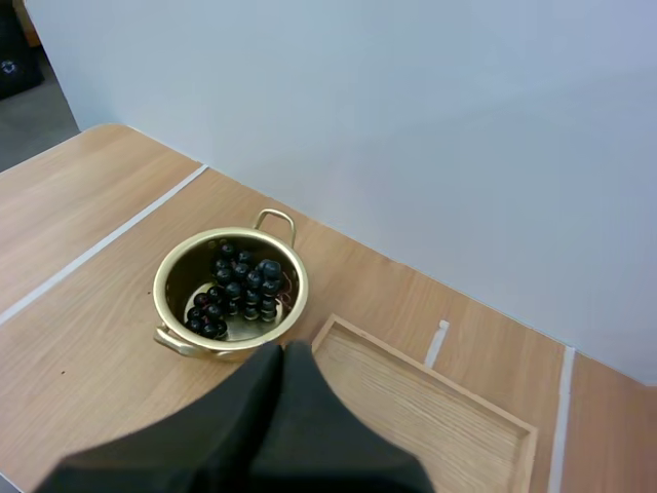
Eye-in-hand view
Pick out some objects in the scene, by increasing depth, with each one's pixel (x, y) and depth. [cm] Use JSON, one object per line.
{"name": "wooden tray", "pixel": [464, 442], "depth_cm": 42.3}
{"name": "gold metal pot", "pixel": [185, 272], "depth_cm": 45.6}

